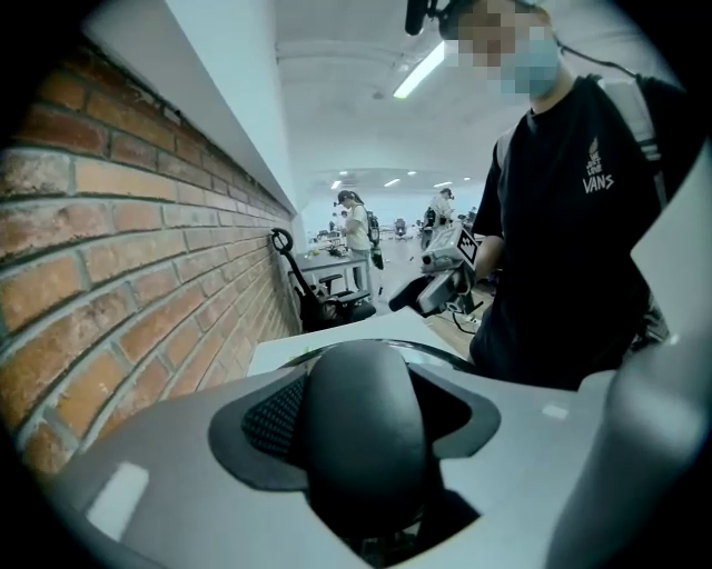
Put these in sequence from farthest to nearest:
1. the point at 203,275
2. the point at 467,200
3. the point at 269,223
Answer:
1. the point at 467,200
2. the point at 269,223
3. the point at 203,275

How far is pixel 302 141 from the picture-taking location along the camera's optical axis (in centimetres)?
205.2

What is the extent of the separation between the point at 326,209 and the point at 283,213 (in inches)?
74.84

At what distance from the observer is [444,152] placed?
254.0 centimetres

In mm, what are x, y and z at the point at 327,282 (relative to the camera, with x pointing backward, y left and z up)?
(-1627, 272, -2)

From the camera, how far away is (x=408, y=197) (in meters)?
3.924

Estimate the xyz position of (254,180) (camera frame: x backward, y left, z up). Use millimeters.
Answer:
(-805, 590, 596)

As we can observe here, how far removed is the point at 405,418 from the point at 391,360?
37 mm

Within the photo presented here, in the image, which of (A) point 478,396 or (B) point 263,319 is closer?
(A) point 478,396

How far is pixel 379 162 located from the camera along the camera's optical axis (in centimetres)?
254.5

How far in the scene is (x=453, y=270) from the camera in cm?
26.5

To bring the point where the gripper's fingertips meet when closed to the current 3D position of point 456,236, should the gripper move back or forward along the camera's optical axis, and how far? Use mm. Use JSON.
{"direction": "forward", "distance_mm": 157}

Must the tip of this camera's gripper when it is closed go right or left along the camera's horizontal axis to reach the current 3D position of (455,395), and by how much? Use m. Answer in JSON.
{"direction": "right", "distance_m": 0.038}

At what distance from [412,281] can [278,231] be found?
0.994 meters

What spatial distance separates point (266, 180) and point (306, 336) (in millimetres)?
855

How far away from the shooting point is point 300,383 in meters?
0.094

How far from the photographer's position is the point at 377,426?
65 millimetres

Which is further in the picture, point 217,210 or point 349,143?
point 349,143

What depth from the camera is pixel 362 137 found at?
2.190m

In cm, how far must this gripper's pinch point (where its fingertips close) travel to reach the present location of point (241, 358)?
50.0

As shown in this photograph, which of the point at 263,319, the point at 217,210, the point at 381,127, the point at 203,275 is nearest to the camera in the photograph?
the point at 203,275

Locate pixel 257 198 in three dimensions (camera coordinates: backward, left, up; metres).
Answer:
(-0.866, 0.588, 0.508)

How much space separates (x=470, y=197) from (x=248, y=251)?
15.419 feet

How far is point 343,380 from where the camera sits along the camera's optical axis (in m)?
0.092

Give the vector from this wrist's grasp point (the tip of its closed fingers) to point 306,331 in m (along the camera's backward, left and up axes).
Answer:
(-1.171, 0.398, -0.339)

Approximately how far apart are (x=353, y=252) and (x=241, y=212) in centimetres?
151.2

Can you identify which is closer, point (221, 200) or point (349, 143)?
point (221, 200)
